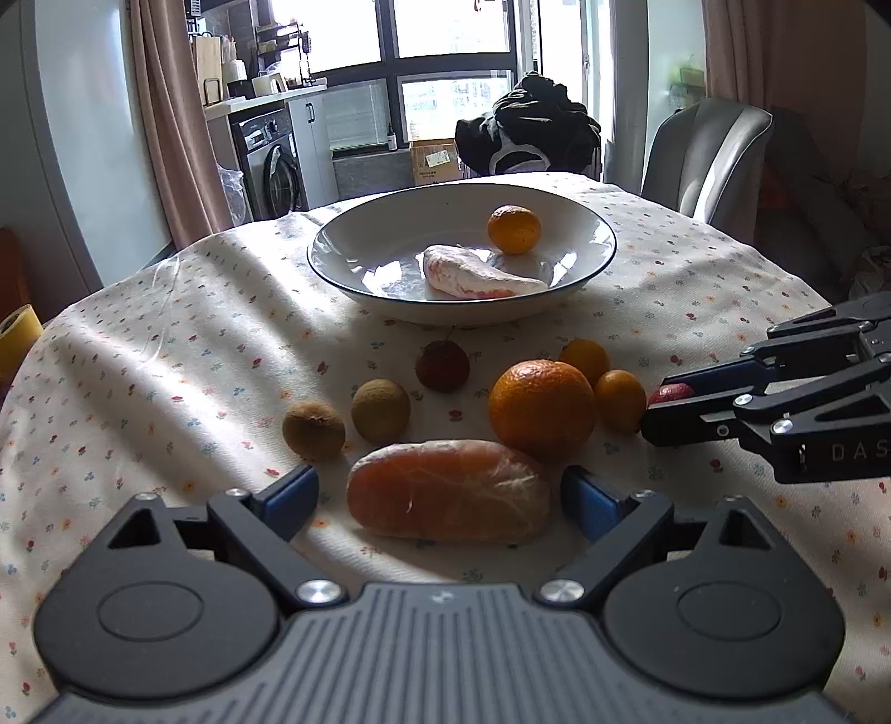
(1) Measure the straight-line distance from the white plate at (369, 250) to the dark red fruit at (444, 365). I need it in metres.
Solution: Best guess: 0.148 metres.
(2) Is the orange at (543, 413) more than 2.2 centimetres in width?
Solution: yes
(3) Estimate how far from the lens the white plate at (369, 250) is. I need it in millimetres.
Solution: It's 303 millimetres away.
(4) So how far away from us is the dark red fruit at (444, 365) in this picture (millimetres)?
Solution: I'd estimate 199 millimetres.
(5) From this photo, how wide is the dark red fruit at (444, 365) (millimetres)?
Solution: Around 25 millimetres across.
